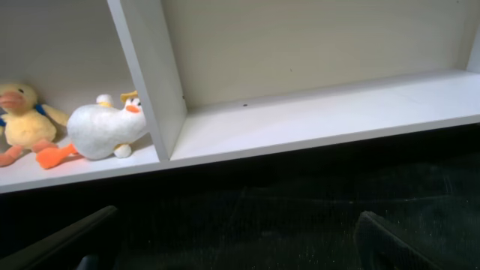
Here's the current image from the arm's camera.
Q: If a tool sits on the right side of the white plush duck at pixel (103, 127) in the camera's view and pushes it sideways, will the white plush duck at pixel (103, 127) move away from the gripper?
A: Yes
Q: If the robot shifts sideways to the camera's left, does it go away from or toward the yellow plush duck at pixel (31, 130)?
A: Toward
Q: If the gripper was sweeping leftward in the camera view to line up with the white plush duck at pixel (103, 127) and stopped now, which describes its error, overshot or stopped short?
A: Stopped short
